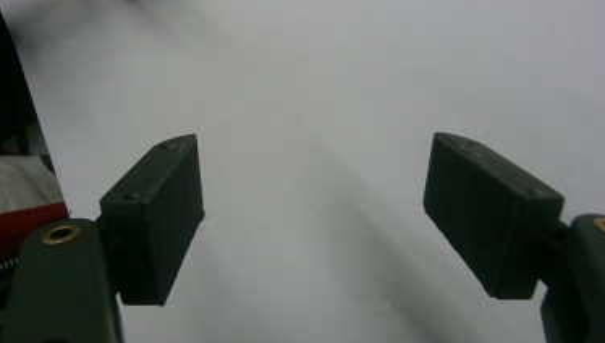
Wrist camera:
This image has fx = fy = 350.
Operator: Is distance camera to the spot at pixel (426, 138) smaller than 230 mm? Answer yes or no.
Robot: yes
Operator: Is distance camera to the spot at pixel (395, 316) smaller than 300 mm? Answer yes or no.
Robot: yes
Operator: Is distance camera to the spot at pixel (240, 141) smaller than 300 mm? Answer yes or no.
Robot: yes
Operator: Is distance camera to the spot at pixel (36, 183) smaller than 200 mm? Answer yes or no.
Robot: no
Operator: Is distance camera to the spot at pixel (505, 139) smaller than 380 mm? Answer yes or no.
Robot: yes
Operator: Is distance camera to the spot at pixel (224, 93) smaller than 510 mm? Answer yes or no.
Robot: yes
